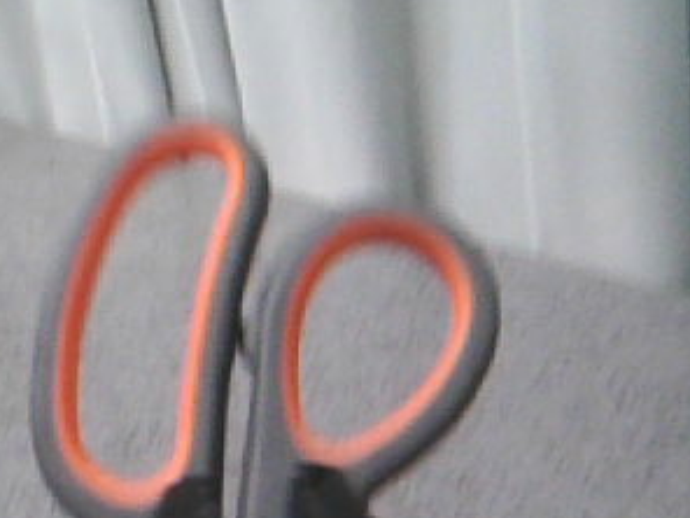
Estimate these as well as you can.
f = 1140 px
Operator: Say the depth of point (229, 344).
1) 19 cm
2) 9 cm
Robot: 1)
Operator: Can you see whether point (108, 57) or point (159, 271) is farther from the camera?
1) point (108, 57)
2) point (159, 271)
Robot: 1)
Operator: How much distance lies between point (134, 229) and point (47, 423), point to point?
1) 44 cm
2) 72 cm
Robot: 1)
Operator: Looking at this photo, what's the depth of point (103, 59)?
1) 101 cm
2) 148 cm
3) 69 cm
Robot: 3)
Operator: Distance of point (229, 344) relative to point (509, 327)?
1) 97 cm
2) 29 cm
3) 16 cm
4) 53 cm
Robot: 2)
